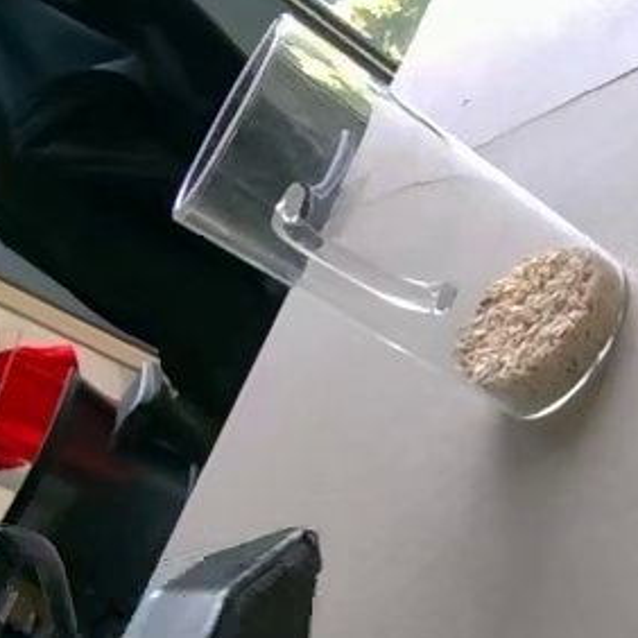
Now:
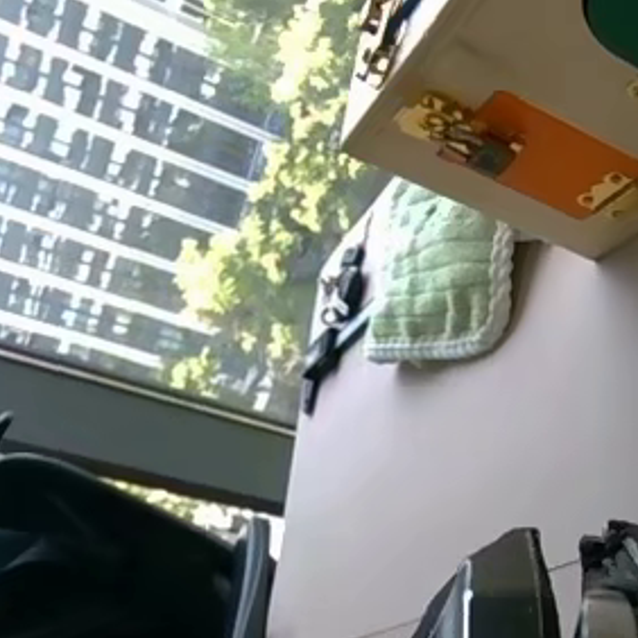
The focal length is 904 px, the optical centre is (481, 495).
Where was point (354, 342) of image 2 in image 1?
out of view
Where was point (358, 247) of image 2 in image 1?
out of view
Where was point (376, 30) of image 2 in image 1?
out of view
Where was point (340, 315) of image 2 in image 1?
out of view
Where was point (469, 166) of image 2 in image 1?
out of view
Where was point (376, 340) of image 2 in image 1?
out of view
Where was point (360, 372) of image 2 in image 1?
out of view
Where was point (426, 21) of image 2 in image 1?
out of view
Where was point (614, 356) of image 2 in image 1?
out of view
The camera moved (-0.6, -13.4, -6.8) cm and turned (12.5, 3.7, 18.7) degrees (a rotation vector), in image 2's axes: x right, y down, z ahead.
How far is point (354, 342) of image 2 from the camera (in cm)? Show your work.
Same point in image 1: out of view, so can't triangulate
Depth by eye ≈ 69.0 cm
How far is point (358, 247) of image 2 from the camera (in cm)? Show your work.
Same point in image 1: out of view, so can't triangulate
Depth by eye ≈ 67.4 cm
